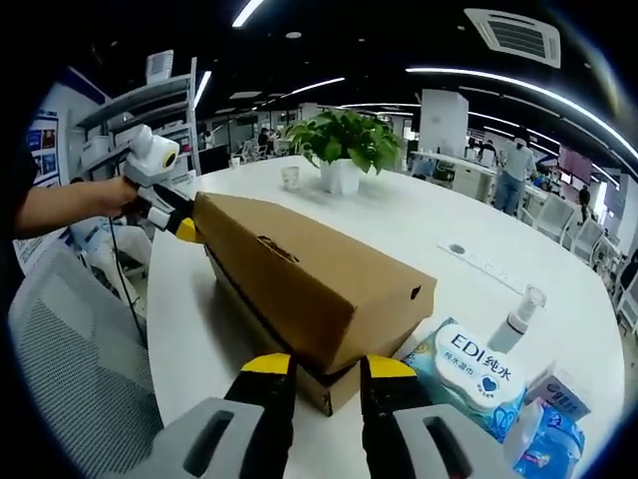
From the lens, the surface at (402, 222) is about 527 millimeters away.
From the viewpoint of this photo, the lid seen at (299, 264) is 113 millimeters away.
Comparing the surface at (160, 161) and the surface at (305, 160), the smaller distance from the camera belongs to the surface at (160, 161).
The surface at (221, 114) has a depth from the camera of 4670 millimeters.
